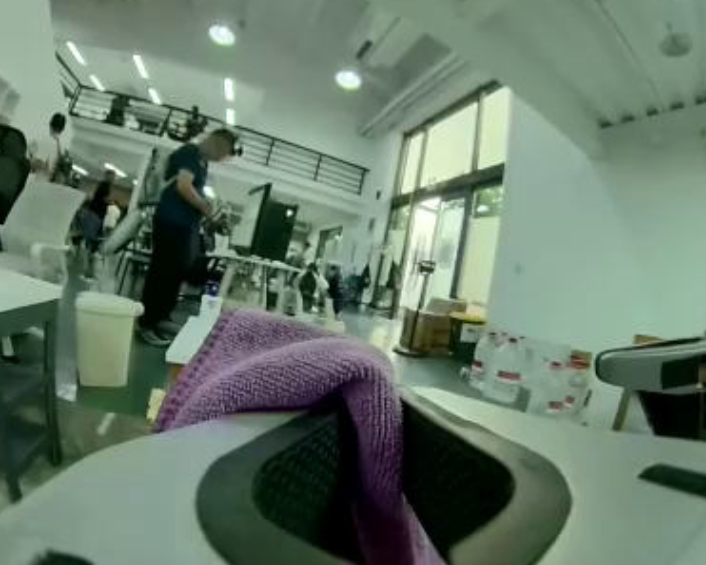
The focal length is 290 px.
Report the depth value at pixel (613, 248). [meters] Approx. 2.01 metres.
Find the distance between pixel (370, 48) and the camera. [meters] Approx. 4.06 metres.
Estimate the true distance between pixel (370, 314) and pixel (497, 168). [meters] Approx. 3.41 metres.
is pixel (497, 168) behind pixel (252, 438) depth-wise Yes.
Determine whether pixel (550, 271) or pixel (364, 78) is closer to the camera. Pixel (550, 271).
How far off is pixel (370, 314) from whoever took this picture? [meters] Approx. 5.52 metres.
